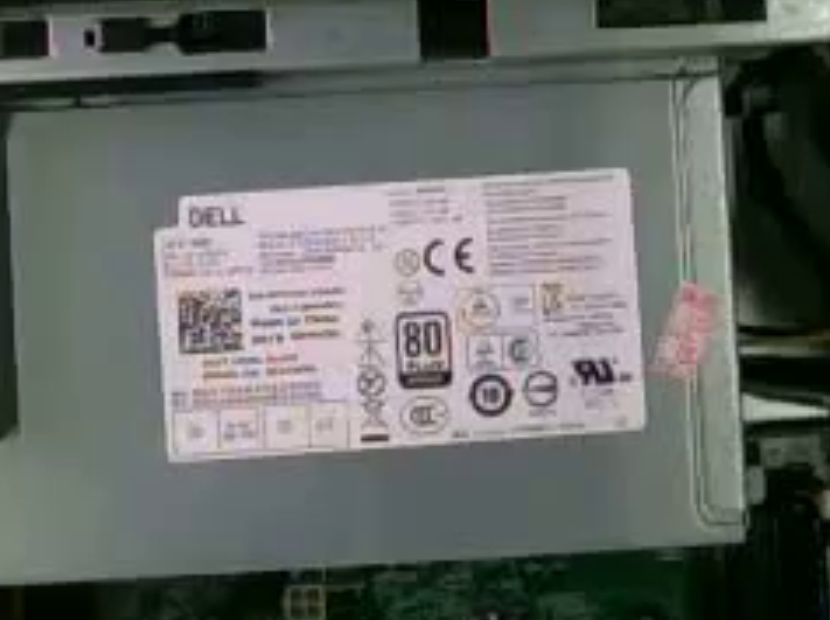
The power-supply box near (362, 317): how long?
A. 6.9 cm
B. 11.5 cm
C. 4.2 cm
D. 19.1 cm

B

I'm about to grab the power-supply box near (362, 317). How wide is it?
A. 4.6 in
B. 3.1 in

B

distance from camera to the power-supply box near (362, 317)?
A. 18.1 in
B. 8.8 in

B

